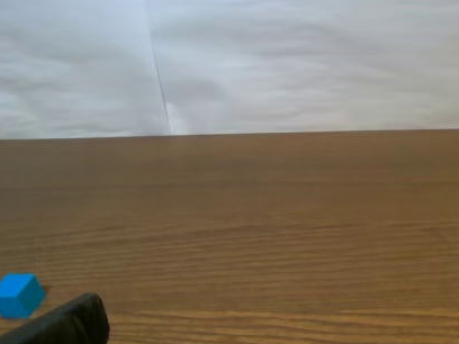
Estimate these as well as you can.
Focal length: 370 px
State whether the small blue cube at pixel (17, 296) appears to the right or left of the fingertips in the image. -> Left
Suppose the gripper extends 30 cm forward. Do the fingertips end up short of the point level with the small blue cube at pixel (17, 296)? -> No
